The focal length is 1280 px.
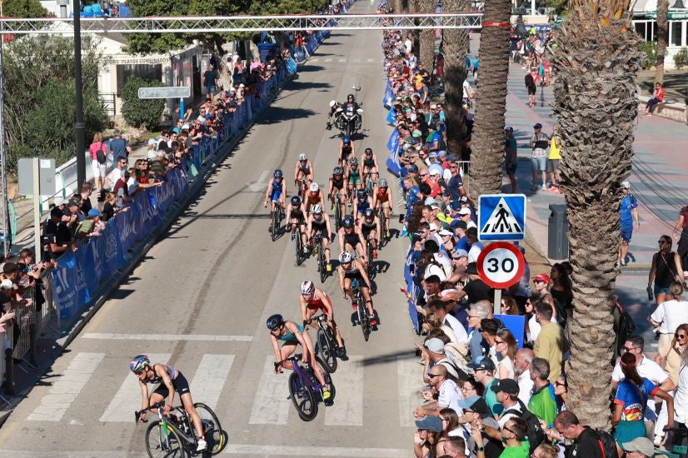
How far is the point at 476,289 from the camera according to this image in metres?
18.1

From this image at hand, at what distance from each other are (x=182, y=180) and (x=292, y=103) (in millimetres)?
23604

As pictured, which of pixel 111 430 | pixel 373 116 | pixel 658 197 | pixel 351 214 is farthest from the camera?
pixel 373 116

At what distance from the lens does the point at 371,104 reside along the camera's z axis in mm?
55424

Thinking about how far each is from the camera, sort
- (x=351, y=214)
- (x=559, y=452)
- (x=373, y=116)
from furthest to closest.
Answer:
(x=373, y=116), (x=351, y=214), (x=559, y=452)

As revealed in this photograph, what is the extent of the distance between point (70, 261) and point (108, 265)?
3075mm

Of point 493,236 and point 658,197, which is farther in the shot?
point 658,197

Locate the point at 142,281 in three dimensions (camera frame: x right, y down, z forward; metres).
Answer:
(-3.90, 1.02, 24.50)

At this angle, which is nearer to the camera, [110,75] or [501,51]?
[501,51]

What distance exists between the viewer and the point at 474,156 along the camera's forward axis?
2575 cm

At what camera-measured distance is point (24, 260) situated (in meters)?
19.4

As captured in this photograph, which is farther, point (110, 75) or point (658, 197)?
point (110, 75)

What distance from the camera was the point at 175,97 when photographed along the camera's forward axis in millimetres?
38420

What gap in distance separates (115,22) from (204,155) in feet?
16.4

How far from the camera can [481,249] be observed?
53.8ft

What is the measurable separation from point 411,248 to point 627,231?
4928 mm

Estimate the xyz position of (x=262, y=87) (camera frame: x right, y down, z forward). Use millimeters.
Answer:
(-3405, -5923, 53366)

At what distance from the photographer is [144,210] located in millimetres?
27949

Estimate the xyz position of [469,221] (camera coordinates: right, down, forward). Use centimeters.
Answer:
(215, -12, 2224)

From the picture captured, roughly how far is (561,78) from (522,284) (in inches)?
265

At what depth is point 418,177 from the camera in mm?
28205

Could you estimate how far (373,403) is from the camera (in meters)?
17.3

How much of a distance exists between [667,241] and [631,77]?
643 cm
